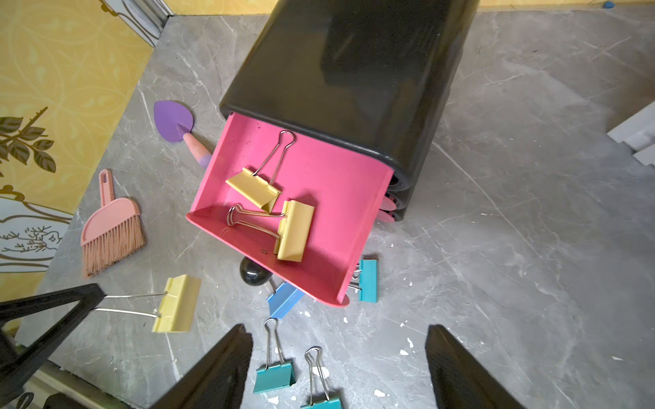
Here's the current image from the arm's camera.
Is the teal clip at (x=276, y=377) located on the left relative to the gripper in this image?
Yes
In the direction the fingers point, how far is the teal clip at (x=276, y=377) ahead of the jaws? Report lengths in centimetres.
10.9
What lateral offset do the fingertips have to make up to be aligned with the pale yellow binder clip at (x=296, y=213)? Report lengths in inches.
left: 1.4
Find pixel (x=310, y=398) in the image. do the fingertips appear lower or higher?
Higher
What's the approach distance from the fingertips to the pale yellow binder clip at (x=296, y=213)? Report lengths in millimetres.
122
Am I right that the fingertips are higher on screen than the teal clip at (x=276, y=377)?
Yes
